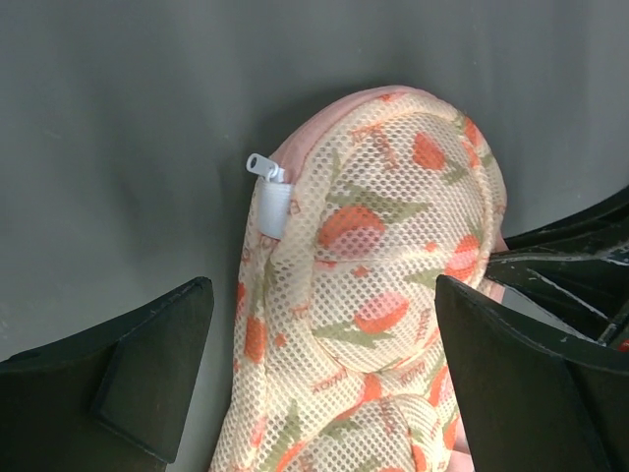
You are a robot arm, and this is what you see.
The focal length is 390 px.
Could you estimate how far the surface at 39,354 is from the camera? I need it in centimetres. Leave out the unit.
7.6

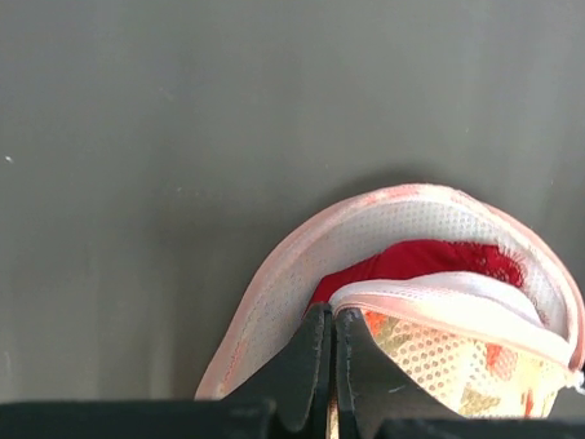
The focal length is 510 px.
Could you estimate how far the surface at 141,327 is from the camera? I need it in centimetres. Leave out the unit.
16.6

